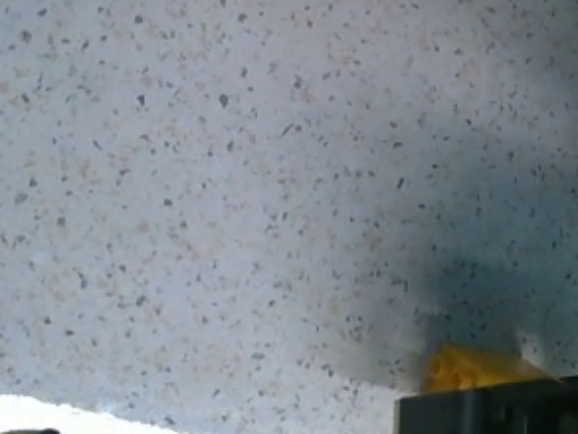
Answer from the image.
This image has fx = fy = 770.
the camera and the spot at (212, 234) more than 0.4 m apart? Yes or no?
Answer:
no
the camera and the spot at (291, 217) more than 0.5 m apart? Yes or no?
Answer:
no
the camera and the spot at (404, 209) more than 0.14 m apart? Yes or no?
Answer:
yes
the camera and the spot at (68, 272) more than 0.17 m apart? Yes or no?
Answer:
yes
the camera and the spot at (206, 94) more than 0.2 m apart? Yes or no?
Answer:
yes
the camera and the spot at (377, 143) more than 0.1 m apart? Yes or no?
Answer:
yes
